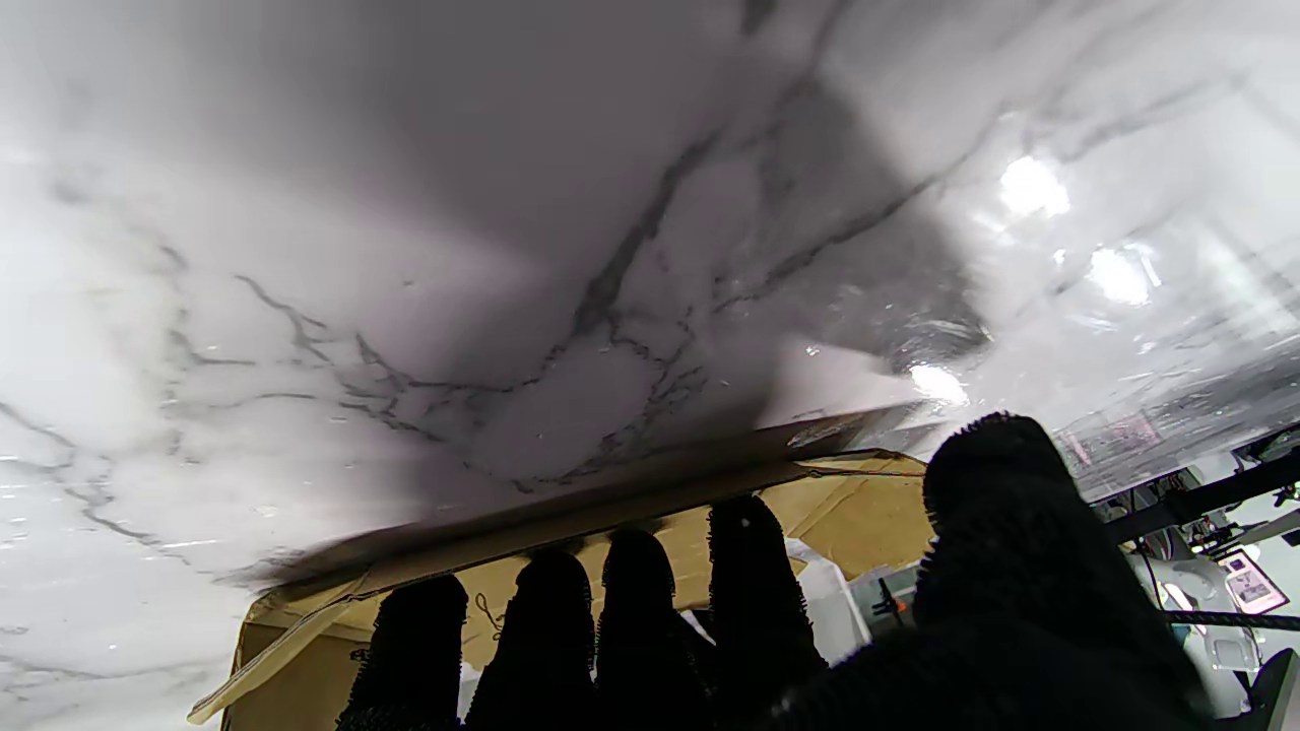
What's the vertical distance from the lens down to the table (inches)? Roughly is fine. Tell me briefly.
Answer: The camera is at 2 inches.
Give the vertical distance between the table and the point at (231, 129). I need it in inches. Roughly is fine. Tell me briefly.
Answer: It's 0 inches up.
